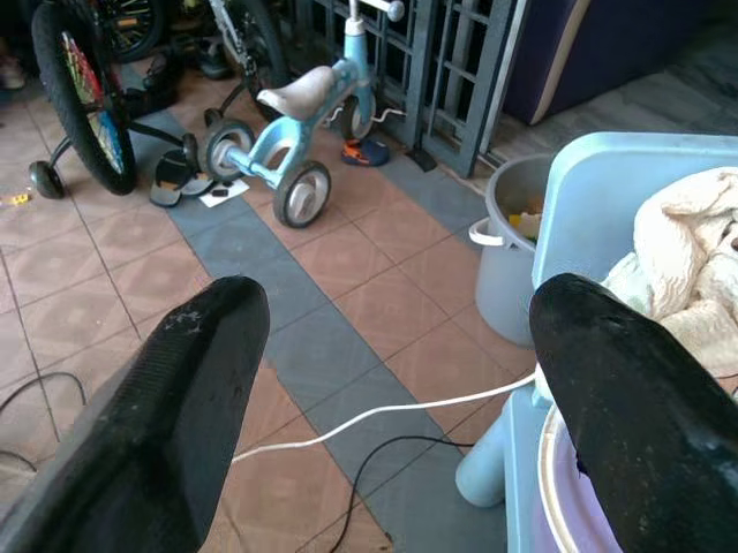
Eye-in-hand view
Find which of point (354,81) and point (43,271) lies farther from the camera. Point (354,81).
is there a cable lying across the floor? Yes, a white cable runs across the floor.
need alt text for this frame Two black gripper fingers over a tiled floor, with kids' bikes by a metal gate and a blue plastic chair on the right.
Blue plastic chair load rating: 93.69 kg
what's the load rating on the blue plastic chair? The blue plastic chair is rated for 93.69 kg.
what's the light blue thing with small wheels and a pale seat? a small child's ride-on bike
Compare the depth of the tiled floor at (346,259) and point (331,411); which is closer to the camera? Point (331,411).
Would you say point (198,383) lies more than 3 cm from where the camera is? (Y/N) Y.
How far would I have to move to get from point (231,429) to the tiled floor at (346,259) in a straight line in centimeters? 106.5 cm.
